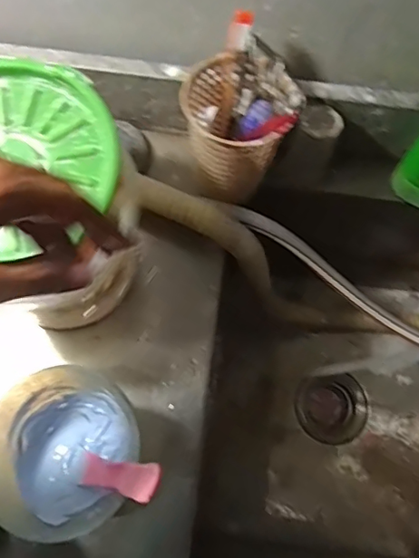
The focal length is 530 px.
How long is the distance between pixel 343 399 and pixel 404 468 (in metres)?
0.129

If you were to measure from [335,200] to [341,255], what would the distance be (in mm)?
100

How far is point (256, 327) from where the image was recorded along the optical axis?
2.767 ft

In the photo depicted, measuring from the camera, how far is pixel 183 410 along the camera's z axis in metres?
0.520

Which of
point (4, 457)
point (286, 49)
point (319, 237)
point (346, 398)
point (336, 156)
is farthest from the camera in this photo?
point (319, 237)

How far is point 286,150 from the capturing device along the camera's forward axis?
57.7cm

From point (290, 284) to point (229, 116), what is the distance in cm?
38.7

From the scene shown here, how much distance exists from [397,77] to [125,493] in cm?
45.2

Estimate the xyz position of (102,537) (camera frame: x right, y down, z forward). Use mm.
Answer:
(-95, 228, 477)

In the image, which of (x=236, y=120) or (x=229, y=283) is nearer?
(x=236, y=120)

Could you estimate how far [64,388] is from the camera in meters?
0.480

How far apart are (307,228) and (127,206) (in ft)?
1.965

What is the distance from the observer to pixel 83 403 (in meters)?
0.495

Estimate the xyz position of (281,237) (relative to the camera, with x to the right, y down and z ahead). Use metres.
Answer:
(0.078, -0.045, 0.574)

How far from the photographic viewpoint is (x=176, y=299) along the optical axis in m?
0.559

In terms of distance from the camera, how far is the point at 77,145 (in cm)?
41.1

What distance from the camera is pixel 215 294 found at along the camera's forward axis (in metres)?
0.559

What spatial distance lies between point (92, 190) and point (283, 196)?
58.9cm

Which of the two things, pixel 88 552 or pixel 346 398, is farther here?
pixel 346 398

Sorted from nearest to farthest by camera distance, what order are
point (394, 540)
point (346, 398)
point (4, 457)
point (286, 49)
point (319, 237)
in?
point (4, 457), point (286, 49), point (394, 540), point (346, 398), point (319, 237)

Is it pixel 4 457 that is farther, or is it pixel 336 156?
pixel 336 156

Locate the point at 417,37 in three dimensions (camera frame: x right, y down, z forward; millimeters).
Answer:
(192, -224, 483)

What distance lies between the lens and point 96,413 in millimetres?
495
